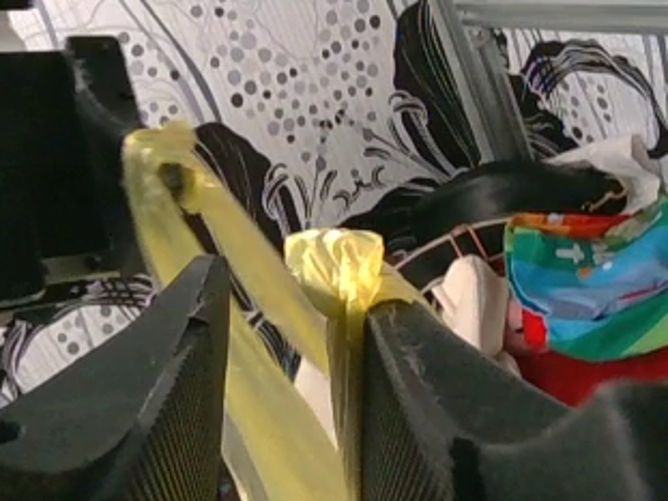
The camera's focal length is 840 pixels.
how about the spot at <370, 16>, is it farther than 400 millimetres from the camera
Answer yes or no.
Yes
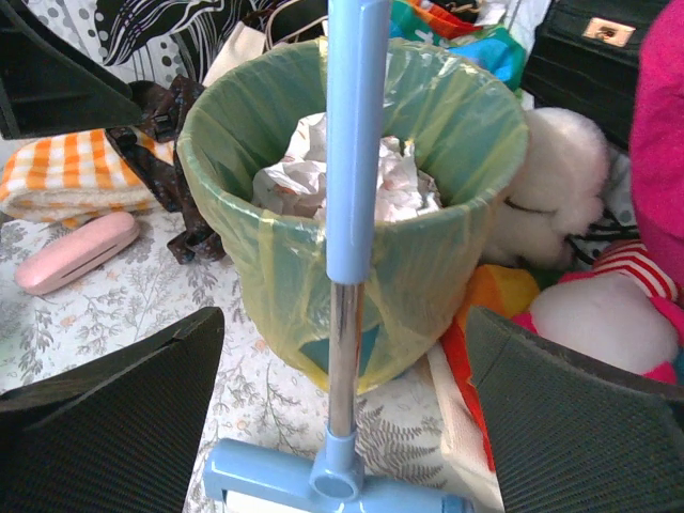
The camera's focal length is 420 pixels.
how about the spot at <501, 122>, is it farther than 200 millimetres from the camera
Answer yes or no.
Yes
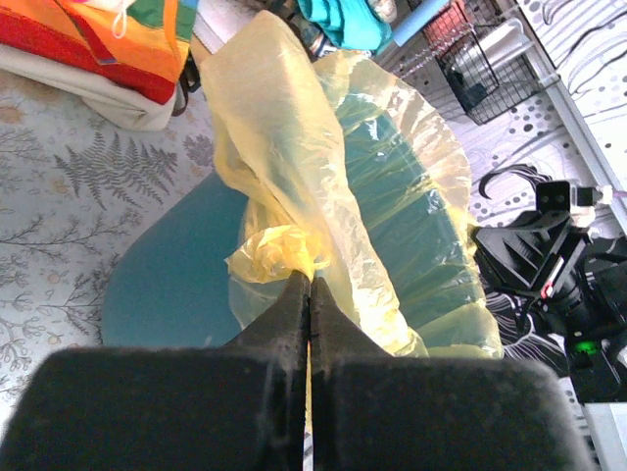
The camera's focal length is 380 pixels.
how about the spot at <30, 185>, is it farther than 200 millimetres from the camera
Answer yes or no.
Yes
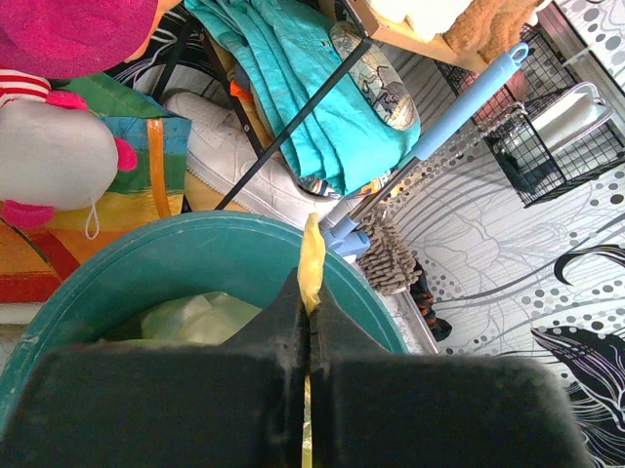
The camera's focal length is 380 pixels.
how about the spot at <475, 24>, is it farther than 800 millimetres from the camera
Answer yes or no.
No
